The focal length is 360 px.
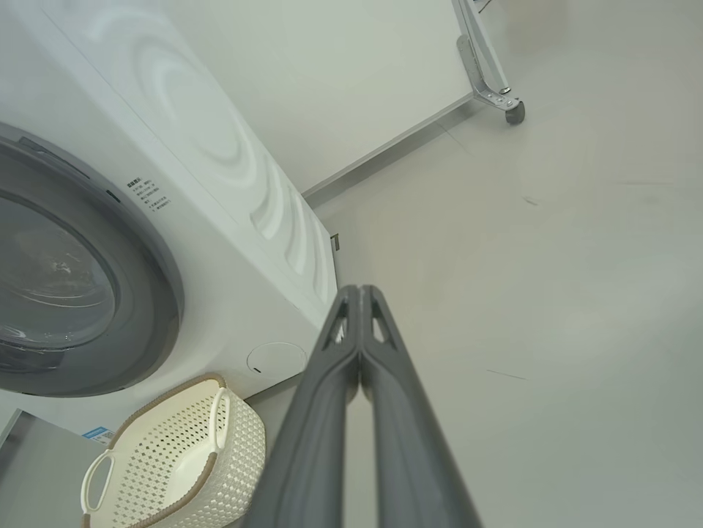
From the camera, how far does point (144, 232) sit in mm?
455

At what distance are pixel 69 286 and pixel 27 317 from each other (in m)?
0.088

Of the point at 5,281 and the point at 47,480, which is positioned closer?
the point at 5,281

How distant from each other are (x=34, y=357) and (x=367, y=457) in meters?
0.586

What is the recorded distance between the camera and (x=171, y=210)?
47.3cm

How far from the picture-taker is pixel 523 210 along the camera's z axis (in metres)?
0.764

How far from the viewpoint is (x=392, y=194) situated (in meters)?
1.076

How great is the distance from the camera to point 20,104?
0.379 m

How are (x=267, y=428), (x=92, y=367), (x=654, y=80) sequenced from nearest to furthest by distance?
(x=92, y=367) < (x=267, y=428) < (x=654, y=80)

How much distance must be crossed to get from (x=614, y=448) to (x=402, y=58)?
100.0 centimetres

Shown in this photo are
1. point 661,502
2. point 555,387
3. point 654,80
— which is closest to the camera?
point 661,502

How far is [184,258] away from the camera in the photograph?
0.513m

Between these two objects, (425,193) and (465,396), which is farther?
(425,193)

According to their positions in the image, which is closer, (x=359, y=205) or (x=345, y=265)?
(x=345, y=265)

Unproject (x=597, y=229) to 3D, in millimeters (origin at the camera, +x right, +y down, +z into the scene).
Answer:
(434, -60, 638)

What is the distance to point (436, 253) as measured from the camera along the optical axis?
2.639ft

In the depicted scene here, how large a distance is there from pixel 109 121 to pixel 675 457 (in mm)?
736

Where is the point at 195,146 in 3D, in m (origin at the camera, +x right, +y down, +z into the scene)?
(-0.243, -0.182, 0.563)

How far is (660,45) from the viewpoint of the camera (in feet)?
3.045

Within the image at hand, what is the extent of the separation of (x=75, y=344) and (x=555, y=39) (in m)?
1.628

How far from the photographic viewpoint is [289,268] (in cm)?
65.8

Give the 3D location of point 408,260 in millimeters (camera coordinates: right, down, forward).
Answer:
(131, -7, 832)

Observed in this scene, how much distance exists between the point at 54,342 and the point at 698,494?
914 millimetres
